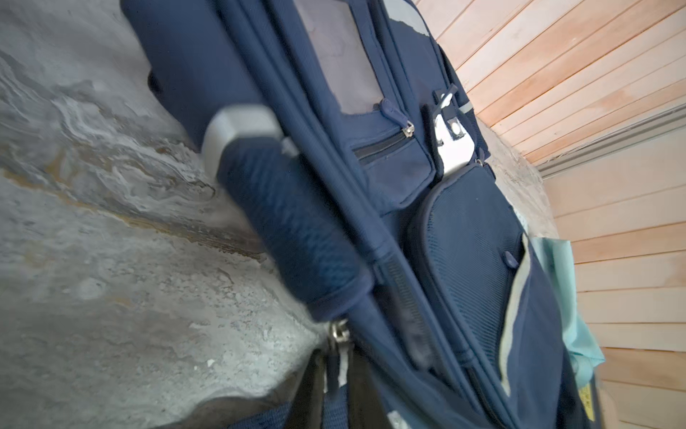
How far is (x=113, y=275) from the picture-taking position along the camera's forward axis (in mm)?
124

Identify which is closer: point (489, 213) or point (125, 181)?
point (125, 181)

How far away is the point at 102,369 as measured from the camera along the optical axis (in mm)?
112

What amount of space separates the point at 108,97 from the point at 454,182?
24.3 centimetres

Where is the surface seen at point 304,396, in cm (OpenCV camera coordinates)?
(-1.1, 4.8, 6.7)

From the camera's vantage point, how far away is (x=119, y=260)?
0.418ft

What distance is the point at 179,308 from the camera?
136 mm

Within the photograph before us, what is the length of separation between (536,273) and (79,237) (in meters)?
0.354

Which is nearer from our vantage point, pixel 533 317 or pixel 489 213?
pixel 533 317

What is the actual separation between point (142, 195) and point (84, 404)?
99 mm

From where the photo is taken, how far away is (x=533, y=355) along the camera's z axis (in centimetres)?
17.7

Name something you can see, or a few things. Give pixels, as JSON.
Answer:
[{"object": "padded strap", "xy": [296, 229]}]

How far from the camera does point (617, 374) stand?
0.556 metres

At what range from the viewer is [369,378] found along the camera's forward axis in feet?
0.241

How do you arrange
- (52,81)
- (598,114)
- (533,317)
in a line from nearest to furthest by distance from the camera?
(52,81)
(533,317)
(598,114)

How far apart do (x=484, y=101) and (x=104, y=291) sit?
657mm

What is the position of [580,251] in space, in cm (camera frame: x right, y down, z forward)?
(62.2, 9.2, 65.0)

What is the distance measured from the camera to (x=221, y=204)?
0.167 metres
